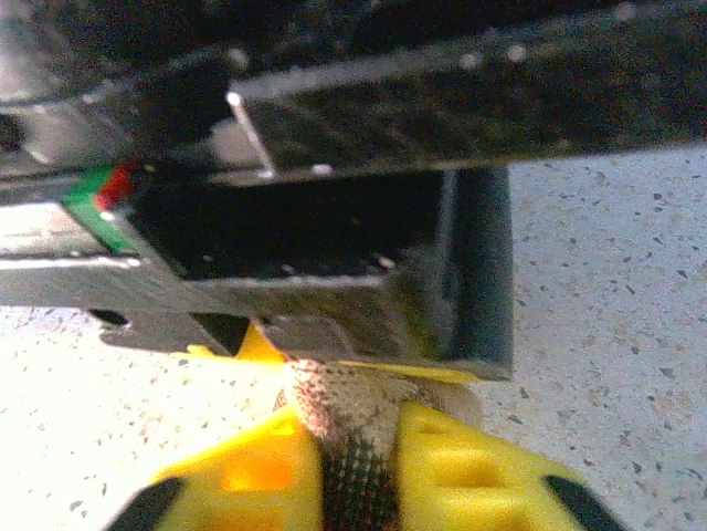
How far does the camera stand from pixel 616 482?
0.108 meters

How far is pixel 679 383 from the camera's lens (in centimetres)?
11.3

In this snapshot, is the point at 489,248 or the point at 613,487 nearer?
the point at 489,248

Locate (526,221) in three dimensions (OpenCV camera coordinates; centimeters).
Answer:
(5.6, -1.6, 14.1)

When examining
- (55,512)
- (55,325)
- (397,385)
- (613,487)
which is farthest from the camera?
(55,325)

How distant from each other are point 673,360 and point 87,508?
0.180 m

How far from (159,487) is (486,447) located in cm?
5.1

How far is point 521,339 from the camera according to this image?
0.127 meters

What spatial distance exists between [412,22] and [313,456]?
0.206ft

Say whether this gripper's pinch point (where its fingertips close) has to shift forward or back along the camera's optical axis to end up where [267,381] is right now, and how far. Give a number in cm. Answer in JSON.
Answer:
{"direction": "forward", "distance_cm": 4.6}

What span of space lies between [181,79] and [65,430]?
16.2 cm

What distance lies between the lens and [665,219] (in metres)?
0.131

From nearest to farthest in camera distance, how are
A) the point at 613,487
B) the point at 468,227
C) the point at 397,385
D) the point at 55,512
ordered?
the point at 468,227 → the point at 397,385 → the point at 613,487 → the point at 55,512

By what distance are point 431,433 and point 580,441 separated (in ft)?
0.194

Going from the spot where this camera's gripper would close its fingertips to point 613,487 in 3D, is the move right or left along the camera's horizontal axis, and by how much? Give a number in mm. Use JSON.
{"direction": "right", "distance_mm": 64}

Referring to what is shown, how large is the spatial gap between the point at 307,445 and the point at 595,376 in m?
0.088

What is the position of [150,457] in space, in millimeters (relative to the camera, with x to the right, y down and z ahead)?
(-66, 60, 138)

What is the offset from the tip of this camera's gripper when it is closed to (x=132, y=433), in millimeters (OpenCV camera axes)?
(-76, 20, 50)

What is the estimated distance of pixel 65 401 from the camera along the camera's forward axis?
15.3 cm

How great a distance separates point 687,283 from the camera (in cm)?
12.3

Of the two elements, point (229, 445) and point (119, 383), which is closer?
point (229, 445)

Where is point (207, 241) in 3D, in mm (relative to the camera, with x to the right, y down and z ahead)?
(-17, -3, 48)

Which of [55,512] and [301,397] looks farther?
[55,512]

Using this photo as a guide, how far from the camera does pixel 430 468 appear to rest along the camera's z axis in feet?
0.218

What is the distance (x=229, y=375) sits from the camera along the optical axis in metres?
0.143

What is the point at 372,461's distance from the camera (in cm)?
7.3

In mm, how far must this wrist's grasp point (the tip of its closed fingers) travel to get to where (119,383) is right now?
102
